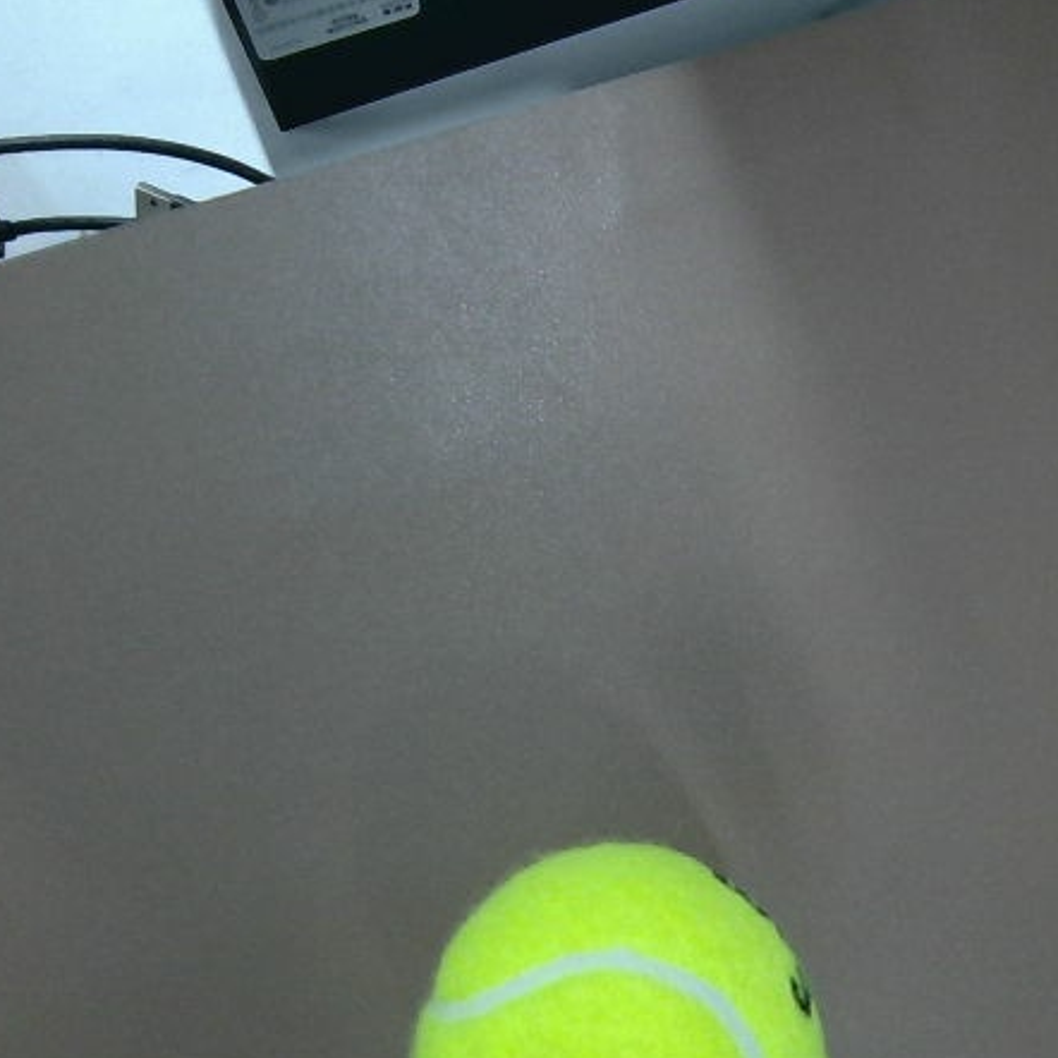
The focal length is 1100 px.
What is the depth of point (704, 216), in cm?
25.7
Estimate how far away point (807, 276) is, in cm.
25.6
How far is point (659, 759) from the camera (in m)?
0.231
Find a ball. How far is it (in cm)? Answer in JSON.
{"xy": [618, 992], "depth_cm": 16.4}
